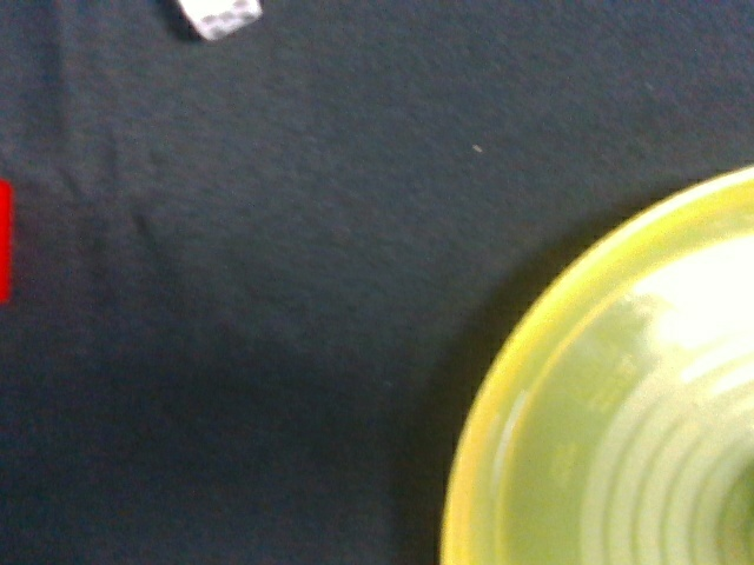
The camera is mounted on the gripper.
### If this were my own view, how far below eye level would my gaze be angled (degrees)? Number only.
89

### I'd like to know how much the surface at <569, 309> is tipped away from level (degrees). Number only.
56

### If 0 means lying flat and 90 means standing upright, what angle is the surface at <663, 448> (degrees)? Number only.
1

